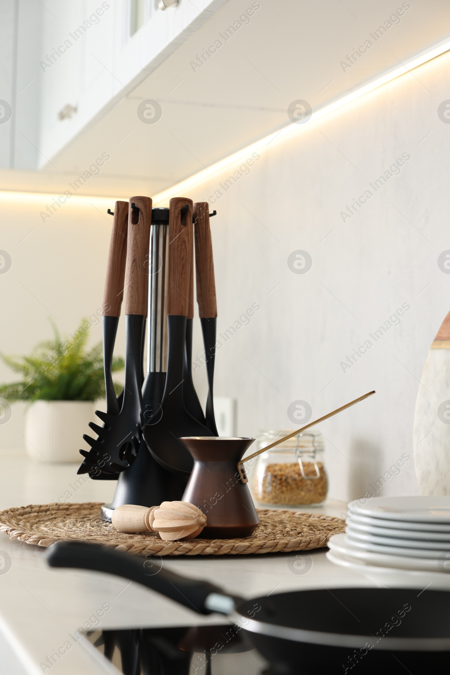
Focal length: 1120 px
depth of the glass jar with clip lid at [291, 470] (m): 1.49
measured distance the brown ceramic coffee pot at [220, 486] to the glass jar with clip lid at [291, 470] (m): 0.37
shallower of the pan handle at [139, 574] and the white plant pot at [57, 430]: pan handle
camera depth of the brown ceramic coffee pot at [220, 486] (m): 1.14
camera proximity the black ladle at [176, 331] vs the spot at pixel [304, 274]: black ladle at [176, 331]
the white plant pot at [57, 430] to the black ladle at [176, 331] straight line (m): 0.94
